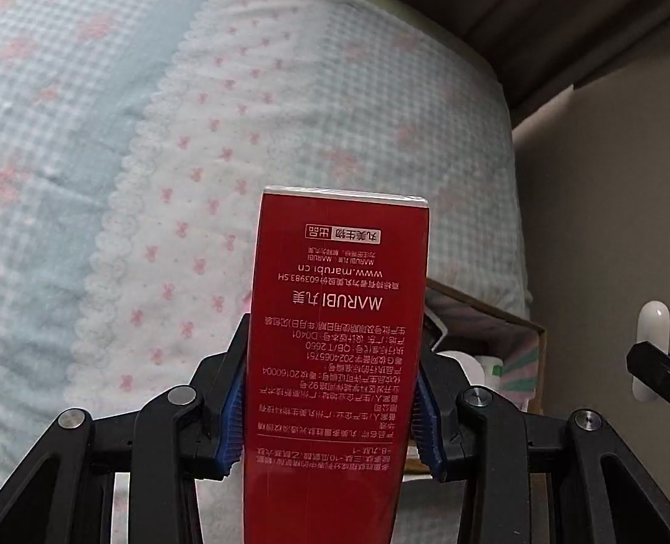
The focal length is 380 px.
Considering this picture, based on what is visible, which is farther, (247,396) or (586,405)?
(586,405)

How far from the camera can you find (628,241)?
1.822 ft

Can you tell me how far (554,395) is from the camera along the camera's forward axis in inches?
24.95

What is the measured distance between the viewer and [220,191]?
14.60 inches

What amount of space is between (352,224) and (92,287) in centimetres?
31.0

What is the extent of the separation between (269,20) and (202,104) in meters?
0.183

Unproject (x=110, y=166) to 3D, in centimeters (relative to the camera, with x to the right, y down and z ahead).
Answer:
(-22.4, -10.0, 32.3)

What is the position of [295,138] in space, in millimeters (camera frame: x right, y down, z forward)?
(-46, -154, 422)

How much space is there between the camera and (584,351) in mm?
600

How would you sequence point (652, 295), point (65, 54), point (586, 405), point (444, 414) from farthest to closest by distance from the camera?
point (586, 405) > point (652, 295) > point (65, 54) > point (444, 414)

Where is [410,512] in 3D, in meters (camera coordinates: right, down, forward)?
(0.088, 0.287, 0.381)

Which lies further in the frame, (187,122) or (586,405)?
(586,405)

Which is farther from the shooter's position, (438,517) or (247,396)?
(438,517)

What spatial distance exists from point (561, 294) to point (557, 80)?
0.468 m

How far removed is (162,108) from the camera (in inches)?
13.99

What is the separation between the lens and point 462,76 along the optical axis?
607mm

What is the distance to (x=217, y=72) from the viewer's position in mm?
391

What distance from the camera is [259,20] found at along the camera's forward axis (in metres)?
0.433

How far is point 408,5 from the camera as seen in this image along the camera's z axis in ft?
2.112

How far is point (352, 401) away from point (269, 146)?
37.0 centimetres

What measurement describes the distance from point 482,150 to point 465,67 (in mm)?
185

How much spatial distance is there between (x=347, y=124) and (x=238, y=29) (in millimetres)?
197

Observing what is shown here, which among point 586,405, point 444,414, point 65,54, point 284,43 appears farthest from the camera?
point 586,405
